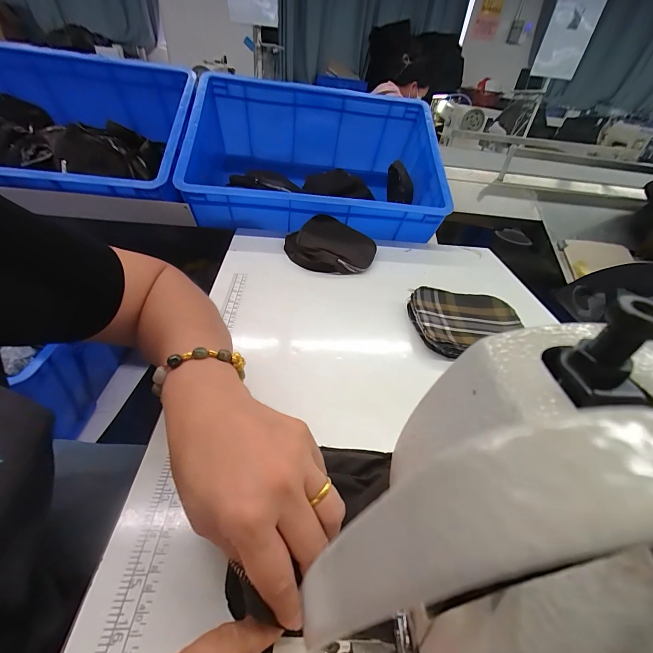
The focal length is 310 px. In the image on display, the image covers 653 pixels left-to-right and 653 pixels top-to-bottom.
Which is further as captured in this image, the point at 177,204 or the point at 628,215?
the point at 628,215

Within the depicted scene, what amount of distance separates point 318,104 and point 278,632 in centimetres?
87.5

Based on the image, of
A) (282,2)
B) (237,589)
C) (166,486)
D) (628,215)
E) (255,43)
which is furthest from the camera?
(282,2)

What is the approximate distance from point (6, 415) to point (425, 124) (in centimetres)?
93.6

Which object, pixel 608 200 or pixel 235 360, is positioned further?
pixel 608 200

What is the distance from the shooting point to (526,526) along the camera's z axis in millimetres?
98

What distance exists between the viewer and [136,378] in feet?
2.39

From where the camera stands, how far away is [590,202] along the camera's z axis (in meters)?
1.04

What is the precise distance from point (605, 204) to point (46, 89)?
61.03 inches

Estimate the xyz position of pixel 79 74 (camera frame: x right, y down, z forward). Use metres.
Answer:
(-0.496, -0.505, 0.620)

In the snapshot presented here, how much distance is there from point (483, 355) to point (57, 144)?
2.488 feet

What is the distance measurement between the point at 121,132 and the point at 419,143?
0.70 m

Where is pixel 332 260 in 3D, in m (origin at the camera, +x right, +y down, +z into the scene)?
(0.010, -0.111, 0.517)

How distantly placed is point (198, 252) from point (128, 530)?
0.53 meters

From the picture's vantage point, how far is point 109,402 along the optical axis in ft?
2.22

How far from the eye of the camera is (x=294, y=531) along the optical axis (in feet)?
0.57

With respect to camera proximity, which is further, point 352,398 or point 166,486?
point 352,398

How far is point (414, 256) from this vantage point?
0.61 m

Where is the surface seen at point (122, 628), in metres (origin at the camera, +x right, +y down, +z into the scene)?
(-0.122, 0.181, 0.185)

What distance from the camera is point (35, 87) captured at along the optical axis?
0.64 meters

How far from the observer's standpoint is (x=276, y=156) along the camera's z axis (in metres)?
0.80

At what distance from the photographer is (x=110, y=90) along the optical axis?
649 mm

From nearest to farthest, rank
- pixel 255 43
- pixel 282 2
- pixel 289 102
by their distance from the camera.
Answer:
pixel 289 102, pixel 255 43, pixel 282 2
